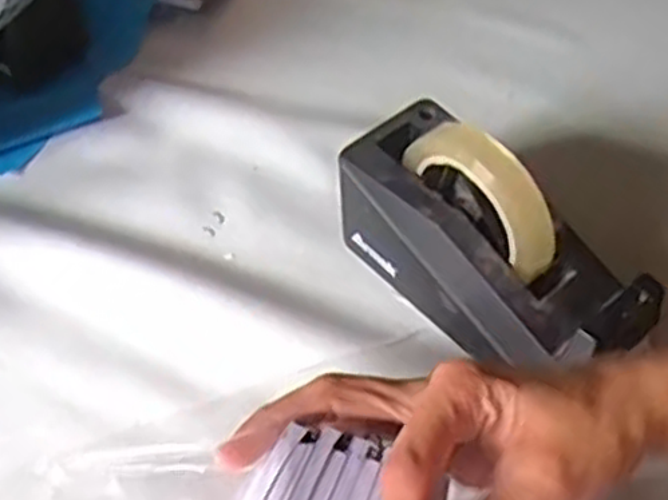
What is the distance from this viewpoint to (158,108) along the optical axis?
68.7cm

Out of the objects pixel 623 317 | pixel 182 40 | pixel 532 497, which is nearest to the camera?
pixel 532 497

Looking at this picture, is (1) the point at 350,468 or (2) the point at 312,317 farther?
(2) the point at 312,317

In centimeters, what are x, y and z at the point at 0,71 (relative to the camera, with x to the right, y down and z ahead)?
(-25.2, -13.5, 67.5)

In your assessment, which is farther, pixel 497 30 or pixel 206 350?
pixel 497 30

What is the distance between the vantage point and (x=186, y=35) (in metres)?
0.743

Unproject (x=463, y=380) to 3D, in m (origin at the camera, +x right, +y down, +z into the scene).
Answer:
(0.044, 0.044, 0.296)

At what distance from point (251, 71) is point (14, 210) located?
217 mm

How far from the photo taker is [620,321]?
45.0cm

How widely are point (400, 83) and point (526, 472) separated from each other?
45.5 centimetres

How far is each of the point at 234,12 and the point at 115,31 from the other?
4.18 inches

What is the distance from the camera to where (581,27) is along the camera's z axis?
2.355 feet

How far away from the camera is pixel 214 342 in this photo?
1.831 feet

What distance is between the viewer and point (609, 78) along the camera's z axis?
0.692 m

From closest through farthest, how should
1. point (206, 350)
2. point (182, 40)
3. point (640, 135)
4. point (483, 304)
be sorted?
point (483, 304) → point (206, 350) → point (640, 135) → point (182, 40)

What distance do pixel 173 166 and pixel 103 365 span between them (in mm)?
164

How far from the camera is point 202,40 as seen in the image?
74.3 cm

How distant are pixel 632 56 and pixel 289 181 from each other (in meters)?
0.297

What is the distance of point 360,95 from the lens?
69.3 cm

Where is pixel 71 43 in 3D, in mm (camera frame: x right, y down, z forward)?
(-203, -160, 691)

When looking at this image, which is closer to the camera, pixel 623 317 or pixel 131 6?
pixel 623 317

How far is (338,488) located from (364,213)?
0.272m

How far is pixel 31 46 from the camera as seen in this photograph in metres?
0.675
